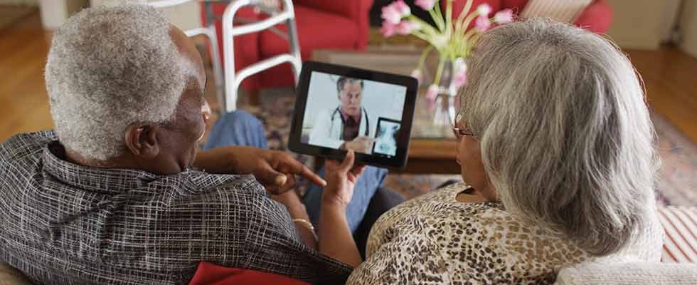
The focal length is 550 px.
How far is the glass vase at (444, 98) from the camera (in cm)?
213.5
